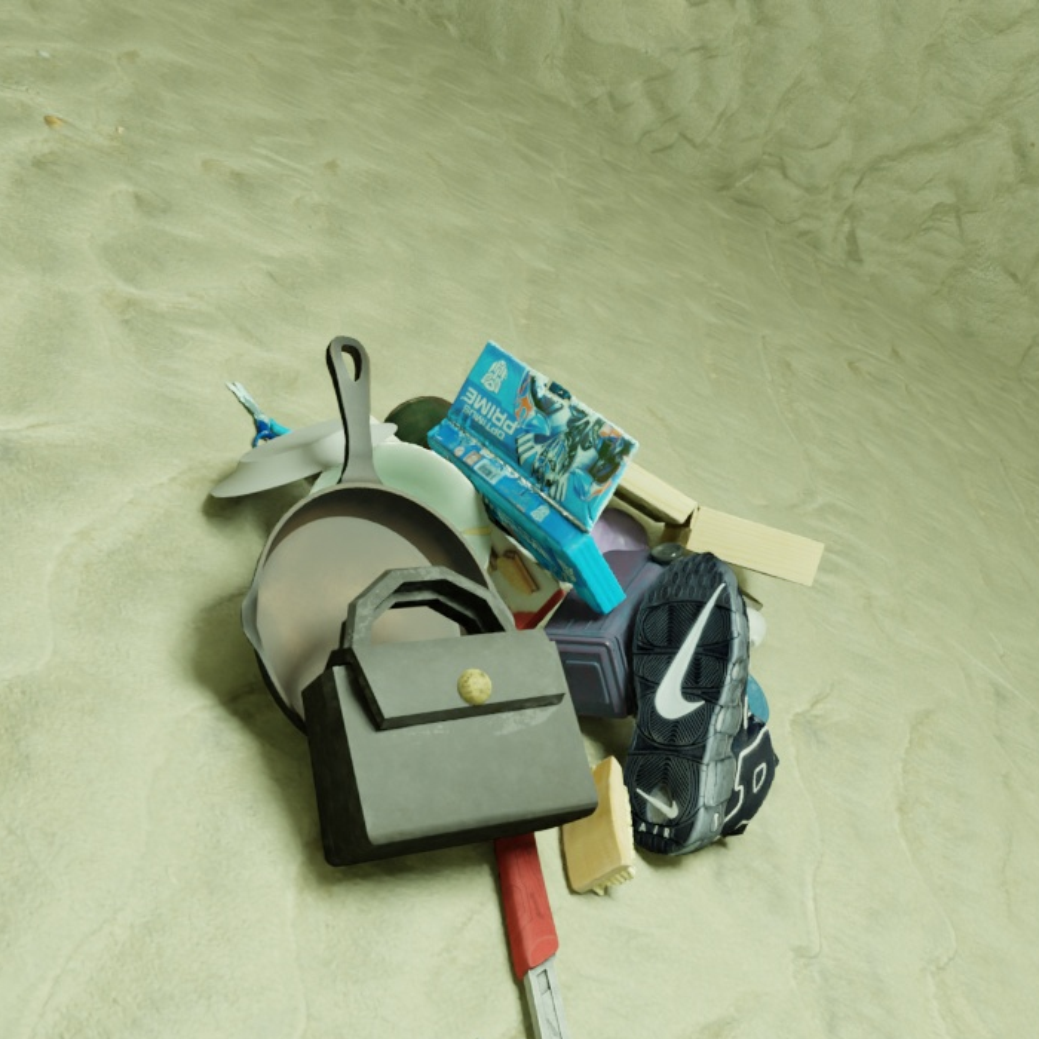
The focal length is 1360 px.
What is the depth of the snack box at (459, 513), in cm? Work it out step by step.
Opposite edges: (385, 438), (551, 615)
Actual size across the line of sight: about 22.5 cm
Size in pixels = sqrt((551 - 385)^2 + (615 - 438)^2) = 243 px
Depth = focal length * actual size / size in pixels = 1360 * 22.5 / 243 = 125.9 cm
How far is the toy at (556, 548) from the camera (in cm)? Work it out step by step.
Opposite edges: (487, 500), (617, 603)
Actual size across the line of sight: about 16.7 cm
Size in pixels = sqrt((617 - 487)^2 + (603 - 500)^2) = 166 px
Depth = focal length * actual size / size in pixels = 1360 * 16.7 / 166 = 136.8 cm
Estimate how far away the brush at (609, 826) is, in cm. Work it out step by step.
Opposite edges: (596, 764), (609, 889)
Actual size across the line of sight: about 9.9 cm
Size in pixels = sqrt((609 - 596)^2 + (889 - 764)^2) = 126 px
Depth = focal length * actual size / size in pixels = 1360 * 9.9 / 126 = 106.9 cm
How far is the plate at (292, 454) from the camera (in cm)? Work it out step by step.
Opposite edges: (221, 480), (393, 434)
Actual size across the line of sight: about 15.7 cm
Size in pixels = sqrt((393 - 221)^2 + (480 - 434)^2) = 178 px
Depth = focal length * actual size / size in pixels = 1360 * 15.7 / 178 = 120.0 cm
